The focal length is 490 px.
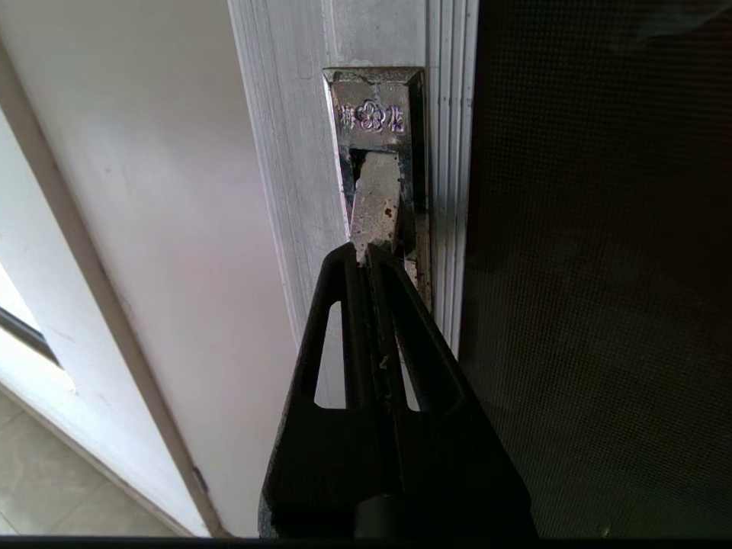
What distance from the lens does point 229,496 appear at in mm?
1054

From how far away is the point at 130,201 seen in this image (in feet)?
1.987

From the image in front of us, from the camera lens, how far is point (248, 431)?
790mm

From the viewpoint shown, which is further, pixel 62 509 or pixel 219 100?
pixel 62 509

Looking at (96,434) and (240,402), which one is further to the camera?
(96,434)

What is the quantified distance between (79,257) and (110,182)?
0.207 meters

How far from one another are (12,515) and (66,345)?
0.918 metres

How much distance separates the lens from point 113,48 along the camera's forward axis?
0.461 m

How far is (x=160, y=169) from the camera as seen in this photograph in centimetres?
52.7

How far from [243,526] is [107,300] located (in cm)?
64.8

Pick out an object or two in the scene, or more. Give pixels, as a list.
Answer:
- tarnished metal latch [374,175]

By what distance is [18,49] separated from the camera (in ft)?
1.827

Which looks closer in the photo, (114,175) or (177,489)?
(114,175)

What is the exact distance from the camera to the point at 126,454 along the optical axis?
1.279m

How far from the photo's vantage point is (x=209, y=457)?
987mm

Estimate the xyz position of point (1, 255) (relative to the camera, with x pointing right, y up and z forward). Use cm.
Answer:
(-73.9, 4.0, 93.4)

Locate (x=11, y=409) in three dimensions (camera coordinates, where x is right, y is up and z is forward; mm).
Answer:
(-1414, -540, 1840)

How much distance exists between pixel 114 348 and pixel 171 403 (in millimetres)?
163
